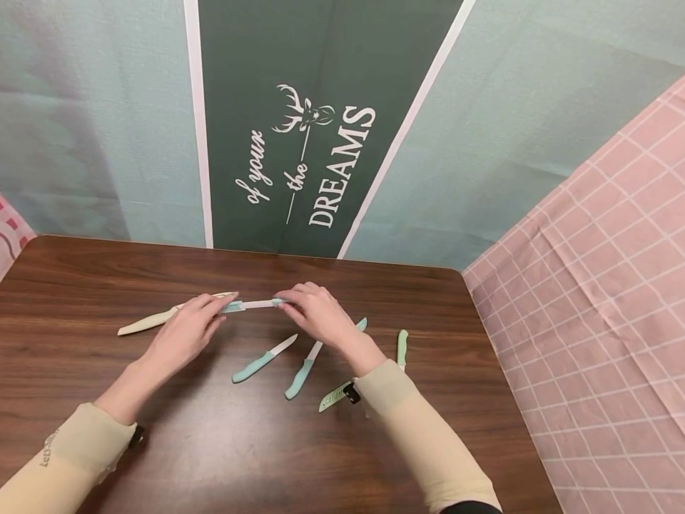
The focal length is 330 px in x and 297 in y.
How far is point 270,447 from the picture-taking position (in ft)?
1.684

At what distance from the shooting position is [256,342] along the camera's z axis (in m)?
0.615

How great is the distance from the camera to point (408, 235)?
2.525 ft

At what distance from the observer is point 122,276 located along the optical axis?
618 millimetres

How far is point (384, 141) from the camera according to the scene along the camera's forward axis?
547mm

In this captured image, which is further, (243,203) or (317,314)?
(243,203)

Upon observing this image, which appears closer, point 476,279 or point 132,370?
point 132,370

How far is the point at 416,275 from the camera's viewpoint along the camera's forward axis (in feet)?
2.790

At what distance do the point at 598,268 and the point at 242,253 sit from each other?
0.679m

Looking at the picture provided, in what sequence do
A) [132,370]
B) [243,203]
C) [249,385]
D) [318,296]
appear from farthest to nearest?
[243,203] > [249,385] > [318,296] > [132,370]

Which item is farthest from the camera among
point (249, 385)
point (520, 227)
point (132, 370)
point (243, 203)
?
point (520, 227)

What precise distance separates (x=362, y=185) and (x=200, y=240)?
0.372 m

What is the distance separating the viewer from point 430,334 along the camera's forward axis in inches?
29.05

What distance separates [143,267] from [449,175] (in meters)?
0.636

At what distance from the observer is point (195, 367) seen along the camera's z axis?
0.553 metres

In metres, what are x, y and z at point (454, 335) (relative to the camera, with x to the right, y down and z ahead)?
(0.245, 0.193, 0.755)

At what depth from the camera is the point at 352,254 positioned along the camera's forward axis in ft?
2.638

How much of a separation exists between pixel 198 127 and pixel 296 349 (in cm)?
45.6

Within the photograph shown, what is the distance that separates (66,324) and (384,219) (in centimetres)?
63.9

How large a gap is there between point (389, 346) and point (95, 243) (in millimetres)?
666

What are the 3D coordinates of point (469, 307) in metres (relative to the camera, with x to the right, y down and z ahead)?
(0.306, 0.137, 0.833)

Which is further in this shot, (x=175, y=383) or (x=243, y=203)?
(x=243, y=203)

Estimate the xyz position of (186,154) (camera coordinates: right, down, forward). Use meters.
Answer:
(-0.255, -0.186, 0.517)
